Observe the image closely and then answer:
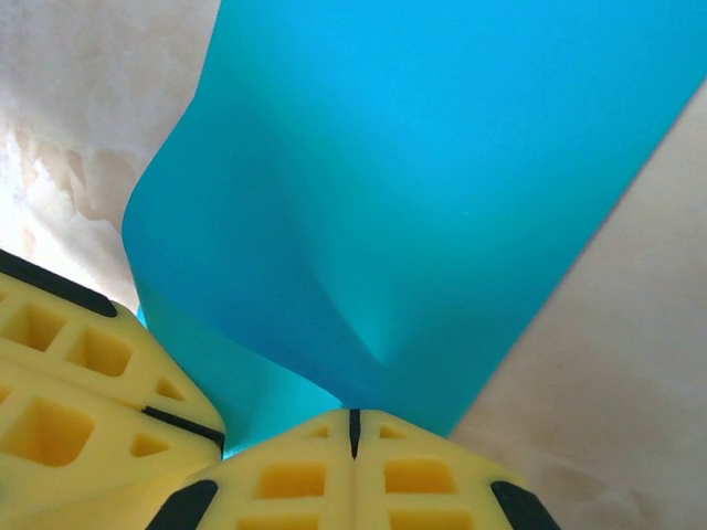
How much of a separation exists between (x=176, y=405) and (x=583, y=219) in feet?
0.268

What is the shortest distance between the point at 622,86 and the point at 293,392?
95 mm

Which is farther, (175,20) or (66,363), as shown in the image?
(175,20)

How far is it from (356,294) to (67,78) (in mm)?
126

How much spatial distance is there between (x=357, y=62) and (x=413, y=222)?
0.035m

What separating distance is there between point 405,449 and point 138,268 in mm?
102

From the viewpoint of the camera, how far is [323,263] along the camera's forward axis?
0.102 meters

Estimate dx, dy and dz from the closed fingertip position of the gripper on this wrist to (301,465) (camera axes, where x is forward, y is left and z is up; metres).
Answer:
(-0.022, 0.009, 0.003)

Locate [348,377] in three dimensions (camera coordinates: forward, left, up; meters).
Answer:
(0.103, 0.001, -0.025)

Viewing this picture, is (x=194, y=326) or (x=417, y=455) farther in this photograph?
(x=194, y=326)

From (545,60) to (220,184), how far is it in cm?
8.0

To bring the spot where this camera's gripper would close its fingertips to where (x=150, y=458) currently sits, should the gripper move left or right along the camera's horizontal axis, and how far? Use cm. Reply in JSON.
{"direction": "left", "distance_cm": 3.4}

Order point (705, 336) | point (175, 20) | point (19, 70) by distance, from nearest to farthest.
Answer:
point (705, 336) < point (175, 20) < point (19, 70)

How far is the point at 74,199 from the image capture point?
0.497 ft

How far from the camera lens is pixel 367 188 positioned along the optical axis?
0.093 metres

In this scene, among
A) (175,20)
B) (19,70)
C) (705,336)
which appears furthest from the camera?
(19,70)

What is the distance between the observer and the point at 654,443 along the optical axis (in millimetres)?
74

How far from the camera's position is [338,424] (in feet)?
0.271

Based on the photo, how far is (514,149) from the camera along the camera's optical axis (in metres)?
0.077

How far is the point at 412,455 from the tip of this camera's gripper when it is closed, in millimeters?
25

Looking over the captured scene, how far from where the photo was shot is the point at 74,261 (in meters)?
0.158

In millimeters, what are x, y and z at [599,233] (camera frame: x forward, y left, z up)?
(73, -42, 6)

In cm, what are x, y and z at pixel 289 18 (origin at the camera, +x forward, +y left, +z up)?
(9.6, 1.4, 5.6)

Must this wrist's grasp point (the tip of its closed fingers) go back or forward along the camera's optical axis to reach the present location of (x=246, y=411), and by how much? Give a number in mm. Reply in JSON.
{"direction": "forward", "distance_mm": 24}

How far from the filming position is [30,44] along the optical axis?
15.0 centimetres

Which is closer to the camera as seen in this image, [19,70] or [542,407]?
[542,407]

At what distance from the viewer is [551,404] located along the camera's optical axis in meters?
0.081
